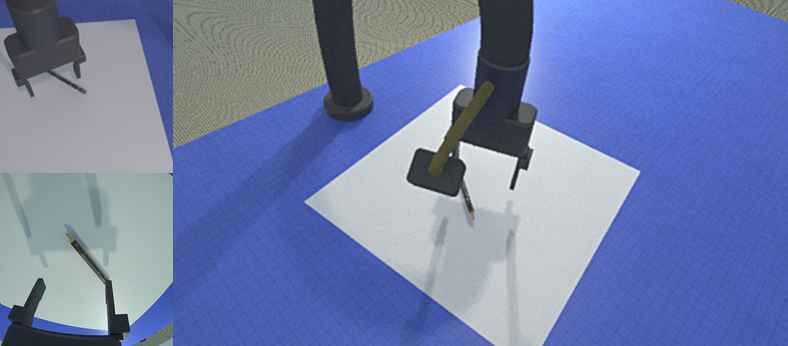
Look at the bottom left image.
How far away from the viewer does the pencil at pixel (86, 258) sit (inches)?
6.3

Say the depth of the spot at (113, 219). I need it in inches.
5.4

Camera distance of the spot at (104, 260) (inches)?
6.7

I want to know how far the spot at (61, 294) is from the pencil at pixel (86, 258). I need it in inches.
4.1

How far does the spot at (12, 209) lie from the point of view of this shot (inches)?
5.2

If I'm looking through this camera, how far away is the spot at (145, 319) (inches)?
10.7

Estimate depth: the spot at (61, 294). I need it in inches.
8.5

what depth is the spot at (36, 241) at
I need it in inches.
6.2

